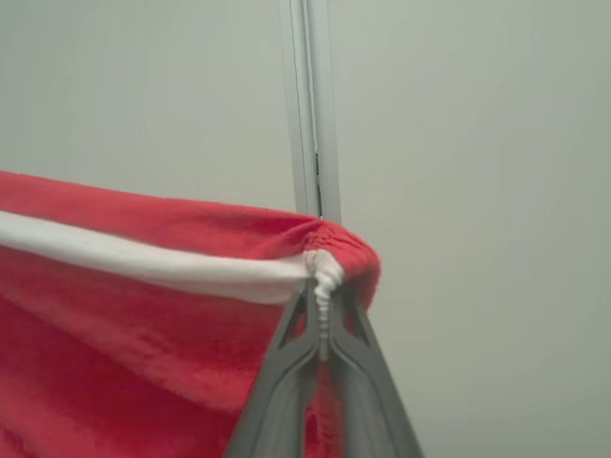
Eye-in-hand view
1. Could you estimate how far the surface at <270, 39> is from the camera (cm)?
Looks like 63.0 cm.
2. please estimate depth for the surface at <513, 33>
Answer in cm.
52.2 cm from the camera.
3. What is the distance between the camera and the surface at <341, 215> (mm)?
I'd estimate 604 mm.
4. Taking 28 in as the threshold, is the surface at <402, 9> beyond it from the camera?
no
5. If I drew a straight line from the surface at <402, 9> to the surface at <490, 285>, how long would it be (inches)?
I'd say 16.5 in.
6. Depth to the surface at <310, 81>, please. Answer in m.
Its depth is about 0.615 m.
